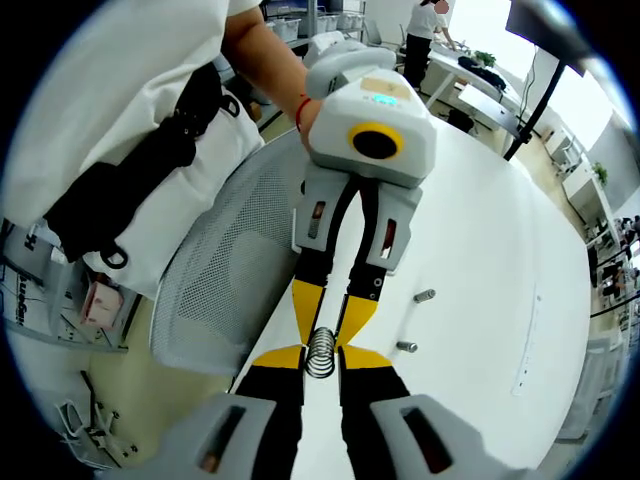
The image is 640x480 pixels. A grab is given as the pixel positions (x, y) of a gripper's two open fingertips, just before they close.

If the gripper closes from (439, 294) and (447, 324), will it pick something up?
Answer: No

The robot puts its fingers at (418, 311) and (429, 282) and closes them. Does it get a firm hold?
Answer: Yes

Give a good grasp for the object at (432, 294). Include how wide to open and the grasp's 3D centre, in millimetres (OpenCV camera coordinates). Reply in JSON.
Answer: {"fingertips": [[420, 286], [426, 306]], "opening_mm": 36, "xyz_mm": [164, 79, 312]}

